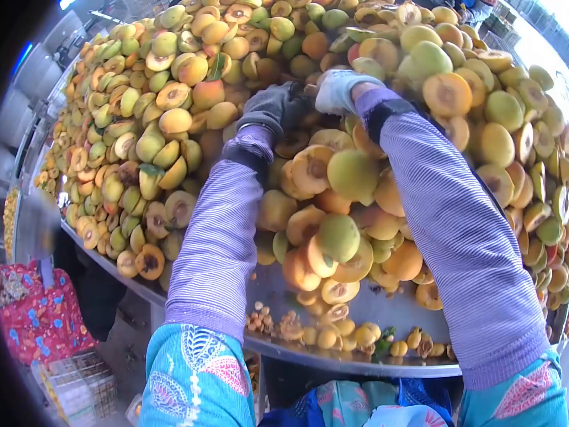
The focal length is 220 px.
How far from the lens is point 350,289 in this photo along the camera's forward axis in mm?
317

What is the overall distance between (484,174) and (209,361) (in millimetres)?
348

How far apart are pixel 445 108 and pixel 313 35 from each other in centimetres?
34.3

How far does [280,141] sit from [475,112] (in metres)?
0.33

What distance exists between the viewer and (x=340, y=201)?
11.37 inches

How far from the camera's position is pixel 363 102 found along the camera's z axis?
20.9 centimetres

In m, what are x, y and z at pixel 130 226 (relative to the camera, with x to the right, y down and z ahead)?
(-0.328, 0.024, 0.377)

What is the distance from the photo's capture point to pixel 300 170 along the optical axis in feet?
0.88

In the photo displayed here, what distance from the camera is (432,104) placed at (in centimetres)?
20.8

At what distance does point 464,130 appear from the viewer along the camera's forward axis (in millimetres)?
183

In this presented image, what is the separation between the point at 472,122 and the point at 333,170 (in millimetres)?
225

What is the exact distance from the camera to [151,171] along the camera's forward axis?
1.149 ft

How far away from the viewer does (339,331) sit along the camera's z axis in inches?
12.32

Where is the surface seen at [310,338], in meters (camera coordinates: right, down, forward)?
(0.037, 0.204, 0.314)

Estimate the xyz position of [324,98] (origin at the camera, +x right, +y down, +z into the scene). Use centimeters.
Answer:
(5.1, -16.1, 27.3)

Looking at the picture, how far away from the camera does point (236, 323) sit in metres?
0.16
